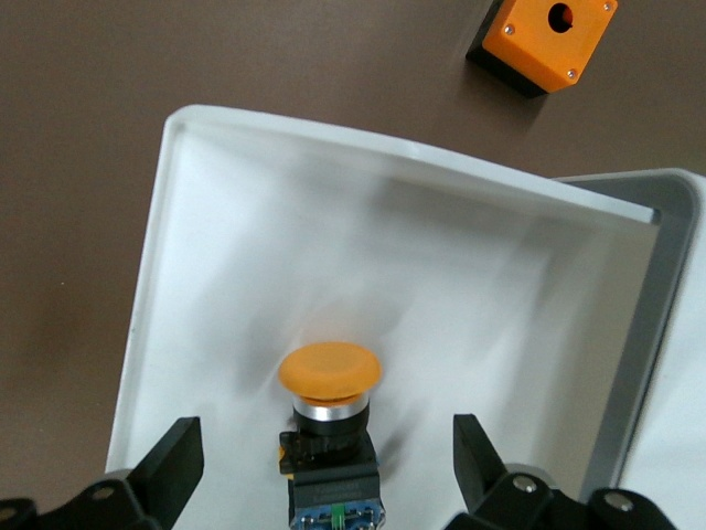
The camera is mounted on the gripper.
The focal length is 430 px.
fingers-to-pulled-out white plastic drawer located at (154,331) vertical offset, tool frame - 3cm up.
